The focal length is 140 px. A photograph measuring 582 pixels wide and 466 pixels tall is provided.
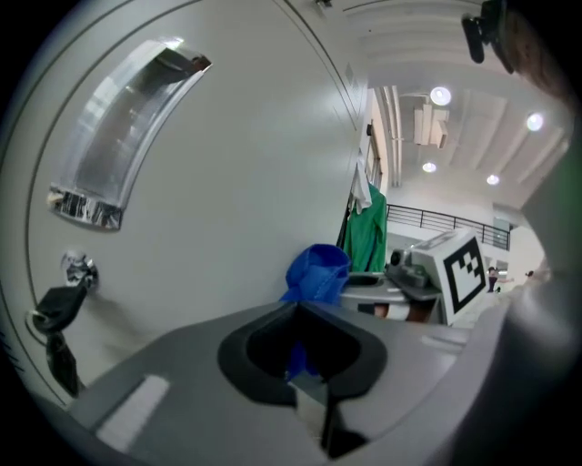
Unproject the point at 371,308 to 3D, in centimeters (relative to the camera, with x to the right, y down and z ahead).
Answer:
(6.7, 6.5, 9.9)

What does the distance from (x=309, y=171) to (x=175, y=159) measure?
11.4cm

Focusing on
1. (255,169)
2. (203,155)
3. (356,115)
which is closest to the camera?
(203,155)

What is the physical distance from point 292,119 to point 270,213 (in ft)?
0.280

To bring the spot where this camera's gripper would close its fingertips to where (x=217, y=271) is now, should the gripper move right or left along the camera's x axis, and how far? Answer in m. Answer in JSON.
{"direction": "left", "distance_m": 0.058}

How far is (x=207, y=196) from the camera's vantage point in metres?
0.069

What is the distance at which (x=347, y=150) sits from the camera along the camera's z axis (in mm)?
192

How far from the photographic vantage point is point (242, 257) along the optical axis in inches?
3.74

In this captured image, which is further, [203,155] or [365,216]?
[365,216]

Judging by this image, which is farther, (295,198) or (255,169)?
(295,198)

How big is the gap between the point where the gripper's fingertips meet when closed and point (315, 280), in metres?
0.017

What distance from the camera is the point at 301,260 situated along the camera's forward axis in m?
0.136

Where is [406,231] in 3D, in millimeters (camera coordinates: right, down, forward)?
(4819, -65, 4828)

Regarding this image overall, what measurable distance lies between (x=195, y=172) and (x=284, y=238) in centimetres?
8.6

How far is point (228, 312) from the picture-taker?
0.307 feet

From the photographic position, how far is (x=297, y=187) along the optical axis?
124 mm

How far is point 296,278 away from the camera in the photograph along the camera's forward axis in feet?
0.433

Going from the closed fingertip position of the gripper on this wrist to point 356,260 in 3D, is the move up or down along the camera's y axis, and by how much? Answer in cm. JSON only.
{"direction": "down", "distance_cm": 12.9}

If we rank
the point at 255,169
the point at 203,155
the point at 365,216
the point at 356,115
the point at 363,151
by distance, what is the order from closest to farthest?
the point at 203,155 → the point at 255,169 → the point at 356,115 → the point at 365,216 → the point at 363,151

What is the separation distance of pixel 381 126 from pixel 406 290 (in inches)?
191.80

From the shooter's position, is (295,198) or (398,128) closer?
(295,198)

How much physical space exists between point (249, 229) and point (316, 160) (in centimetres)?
10.2

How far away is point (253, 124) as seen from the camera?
0.251 ft

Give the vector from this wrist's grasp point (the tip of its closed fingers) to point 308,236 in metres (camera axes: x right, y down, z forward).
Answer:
(0.010, -0.050, 0.045)

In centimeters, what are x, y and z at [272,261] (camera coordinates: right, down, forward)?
(-1.8, 2.5, 12.0)

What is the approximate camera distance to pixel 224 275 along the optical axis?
8.6 centimetres

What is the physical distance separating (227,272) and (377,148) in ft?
18.380
